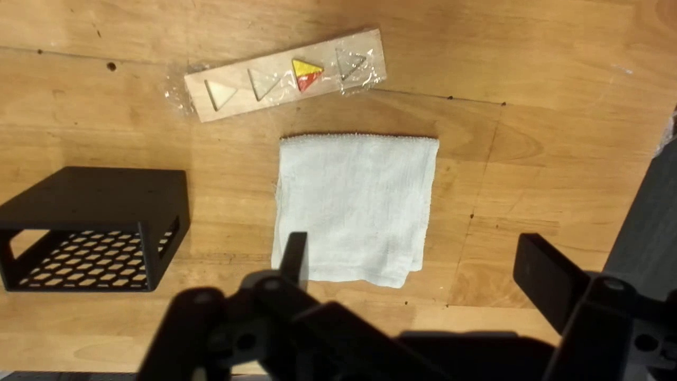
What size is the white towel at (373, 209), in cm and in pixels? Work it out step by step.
True size: about 20.2 cm
Opposite edges: (276, 201), (428, 214)
Size in the image = sqrt((428 - 276)^2 + (214 - 201)^2) = 153 px
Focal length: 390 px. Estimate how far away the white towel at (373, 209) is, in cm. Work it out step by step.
Depth = focal length * true size / size in the image = 390 * 20.2 / 153 = 51.5 cm
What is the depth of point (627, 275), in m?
1.70
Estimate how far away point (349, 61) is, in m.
0.42
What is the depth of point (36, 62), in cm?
40.7
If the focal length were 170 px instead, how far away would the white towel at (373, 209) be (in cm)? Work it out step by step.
Depth = focal length * true size / size in the image = 170 * 20.2 / 153 = 22.4 cm
